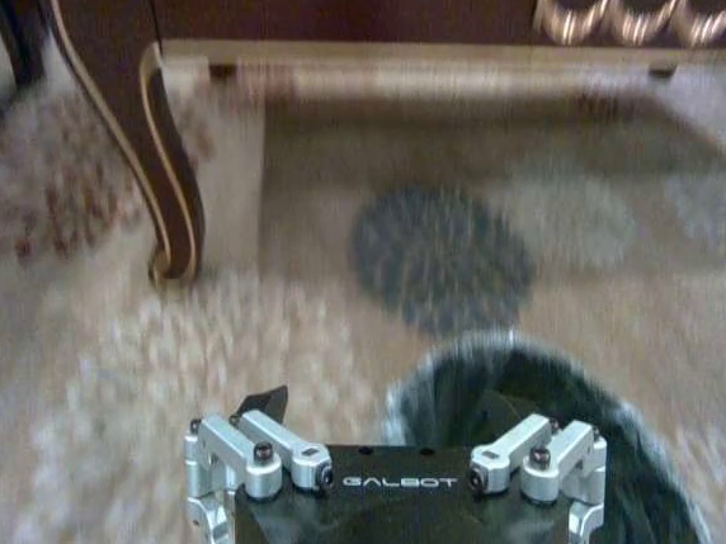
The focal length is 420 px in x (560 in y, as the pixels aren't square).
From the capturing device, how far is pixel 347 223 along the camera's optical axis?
2.659 ft

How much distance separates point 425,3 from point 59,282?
664 millimetres

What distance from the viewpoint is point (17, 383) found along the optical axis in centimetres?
57.2

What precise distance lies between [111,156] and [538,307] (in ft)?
2.972

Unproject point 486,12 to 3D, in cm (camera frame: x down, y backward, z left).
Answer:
(-26.6, -55.2, -16.8)

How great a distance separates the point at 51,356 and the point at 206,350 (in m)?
0.219

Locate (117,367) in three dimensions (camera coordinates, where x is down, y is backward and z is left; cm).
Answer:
(10.3, -59.7, 35.6)

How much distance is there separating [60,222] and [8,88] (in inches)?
18.32

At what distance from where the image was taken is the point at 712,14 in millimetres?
601

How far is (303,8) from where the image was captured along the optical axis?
1.695ft

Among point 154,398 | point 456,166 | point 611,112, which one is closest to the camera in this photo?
point 154,398

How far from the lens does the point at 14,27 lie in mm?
1006

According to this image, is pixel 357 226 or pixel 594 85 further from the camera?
pixel 594 85

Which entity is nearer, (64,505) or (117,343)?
(64,505)

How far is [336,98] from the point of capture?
3.642 feet

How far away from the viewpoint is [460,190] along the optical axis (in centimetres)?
89.7

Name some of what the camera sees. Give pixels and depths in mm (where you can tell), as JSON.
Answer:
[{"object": "bin", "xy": [627, 463]}, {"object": "table leg", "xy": [163, 170], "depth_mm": 593}]

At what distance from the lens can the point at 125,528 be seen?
0.476m
